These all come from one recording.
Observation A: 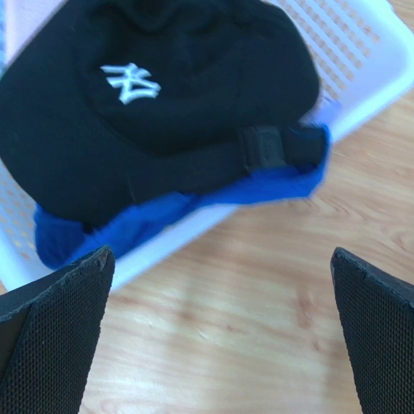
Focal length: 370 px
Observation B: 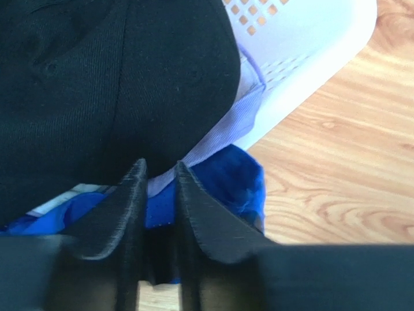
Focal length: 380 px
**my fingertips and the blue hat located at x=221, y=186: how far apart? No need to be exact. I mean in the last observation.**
3 cm

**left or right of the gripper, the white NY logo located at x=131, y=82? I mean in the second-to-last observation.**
left

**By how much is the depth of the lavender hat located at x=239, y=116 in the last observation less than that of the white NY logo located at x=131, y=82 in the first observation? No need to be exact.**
7 cm

